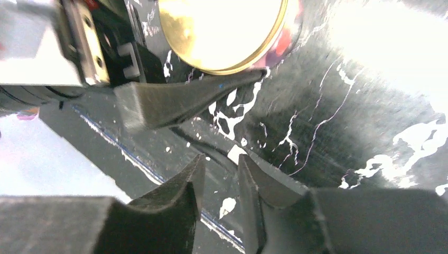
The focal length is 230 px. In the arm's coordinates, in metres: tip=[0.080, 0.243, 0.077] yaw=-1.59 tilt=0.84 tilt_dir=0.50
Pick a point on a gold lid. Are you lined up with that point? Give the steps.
Gold lid: pixel (221, 33)
Spot straight below the gripper: (256, 139)
Error right in the image ≈ 0.004 m
Error up in the image ≈ 0.076 m
Image right, in the arm's axes = (cos(yaw), sin(yaw)) = (cos(-1.59), sin(-1.59)) = (-0.019, -1.000)
Image up, in the arm's axes = (-sin(yaw), cos(yaw)) = (1.000, -0.019)
Move = error right × image right + error up × image up = 0.004 × (-0.019, -1.000) + 0.076 × (1.000, -0.019) = (0.076, -0.005) m
Goal = tip + move = (0.080, 0.243) + (0.076, -0.005) = (0.156, 0.238) m
Length of the move = √(0.076² + (-0.005)²) = 0.076 m
Lined up (within 0.02 m)? 0.076 ≥ 0.02, so no
